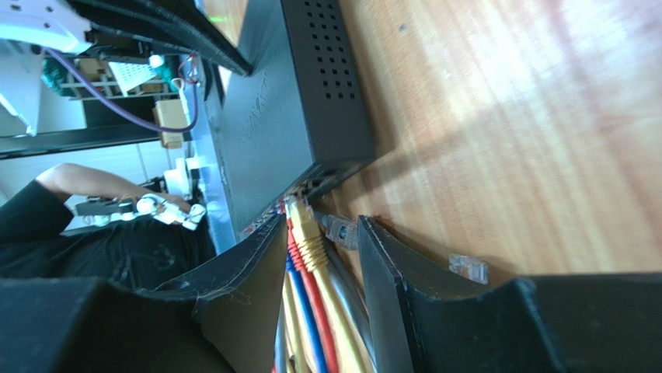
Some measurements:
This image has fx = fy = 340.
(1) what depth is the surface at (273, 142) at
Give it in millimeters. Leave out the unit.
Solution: 156
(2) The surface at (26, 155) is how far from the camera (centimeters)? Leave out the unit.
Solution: 366.4
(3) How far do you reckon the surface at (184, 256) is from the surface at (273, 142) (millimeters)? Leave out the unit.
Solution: 960
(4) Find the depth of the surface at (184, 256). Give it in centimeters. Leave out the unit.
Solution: 99.6
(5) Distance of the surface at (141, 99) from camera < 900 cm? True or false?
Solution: true
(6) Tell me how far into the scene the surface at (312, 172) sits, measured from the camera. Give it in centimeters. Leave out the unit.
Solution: 12.9
